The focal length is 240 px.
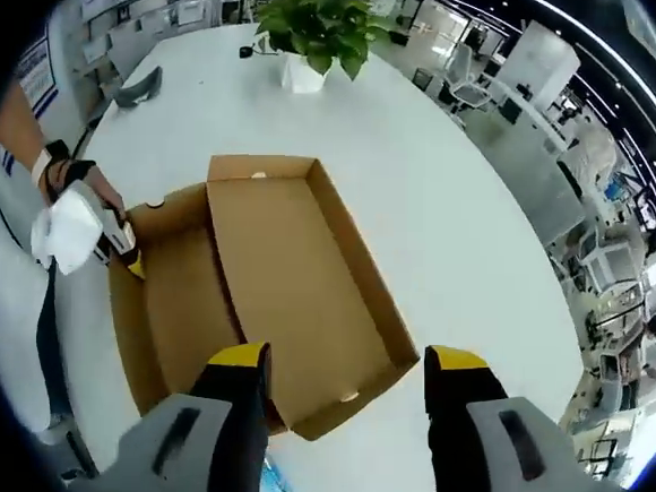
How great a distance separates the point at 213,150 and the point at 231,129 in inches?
3.14

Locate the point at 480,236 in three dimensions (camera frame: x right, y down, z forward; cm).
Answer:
(35.2, -2.0, 47.4)

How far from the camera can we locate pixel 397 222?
0.43 meters

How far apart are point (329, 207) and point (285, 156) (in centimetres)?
9.7

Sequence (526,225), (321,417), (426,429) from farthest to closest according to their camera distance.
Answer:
1. (526,225)
2. (426,429)
3. (321,417)

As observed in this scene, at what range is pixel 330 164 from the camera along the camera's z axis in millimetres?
463

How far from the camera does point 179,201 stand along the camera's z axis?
278mm

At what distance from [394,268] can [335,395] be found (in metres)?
0.23

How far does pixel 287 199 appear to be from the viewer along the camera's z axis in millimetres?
328

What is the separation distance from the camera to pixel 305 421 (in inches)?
7.29

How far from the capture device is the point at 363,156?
1.636 ft

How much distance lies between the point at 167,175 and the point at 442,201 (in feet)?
1.91

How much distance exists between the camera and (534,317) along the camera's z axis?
1.335 feet

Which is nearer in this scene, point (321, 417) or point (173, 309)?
point (321, 417)

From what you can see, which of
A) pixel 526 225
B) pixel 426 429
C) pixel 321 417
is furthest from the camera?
pixel 526 225

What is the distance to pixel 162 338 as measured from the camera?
252 millimetres

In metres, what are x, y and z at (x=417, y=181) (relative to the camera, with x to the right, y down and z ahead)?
(0.204, -0.146, 0.503)

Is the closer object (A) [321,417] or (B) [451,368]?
(B) [451,368]

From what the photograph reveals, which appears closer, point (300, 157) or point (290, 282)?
point (290, 282)

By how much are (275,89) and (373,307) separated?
635 mm

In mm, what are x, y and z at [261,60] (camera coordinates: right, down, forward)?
(-258, -699, 677)

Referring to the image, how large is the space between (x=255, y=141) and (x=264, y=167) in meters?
0.19

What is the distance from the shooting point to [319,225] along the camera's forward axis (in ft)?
1.08
